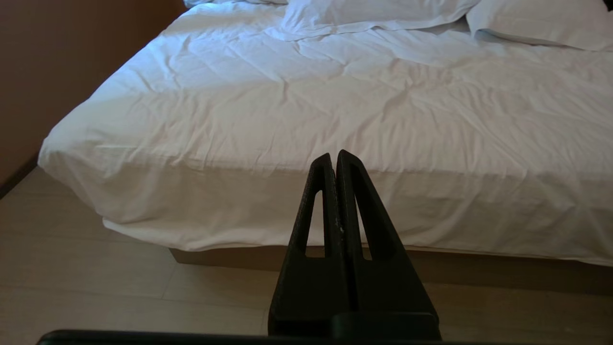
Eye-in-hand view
> Which is the more distant of the point at x=520, y=325 and the point at x=489, y=111?
The point at x=520, y=325
> Which is the more distant of the point at x=134, y=176 and the point at x=538, y=53?
The point at x=538, y=53
> Which is the more distant of the point at x=187, y=284 and the point at x=30, y=100?
The point at x=30, y=100
> How far does the point at x=260, y=19 lie from the point of view of this shot?
Around 1.20 metres
> Compute the norm of the vector from the point at x=520, y=325 to the point at x=134, y=176.
Around 1.15 metres
> distance from the point at x=260, y=19 to the point at x=538, y=53?
Around 0.95 metres
